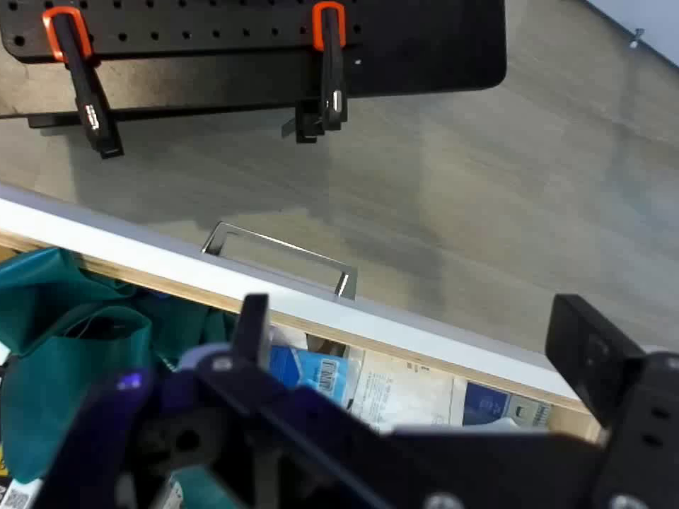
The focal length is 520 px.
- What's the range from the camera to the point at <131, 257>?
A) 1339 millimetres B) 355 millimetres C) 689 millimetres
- B)
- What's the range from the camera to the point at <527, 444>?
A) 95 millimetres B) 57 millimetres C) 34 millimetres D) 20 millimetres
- A)
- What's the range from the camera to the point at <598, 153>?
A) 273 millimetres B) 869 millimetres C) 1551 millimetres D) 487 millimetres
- C)
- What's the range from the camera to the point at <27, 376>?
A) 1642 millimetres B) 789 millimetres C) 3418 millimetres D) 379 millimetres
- D)
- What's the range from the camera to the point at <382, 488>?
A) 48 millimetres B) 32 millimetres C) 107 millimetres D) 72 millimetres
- D)
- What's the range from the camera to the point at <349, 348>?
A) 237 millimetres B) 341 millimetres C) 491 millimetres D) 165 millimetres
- C)
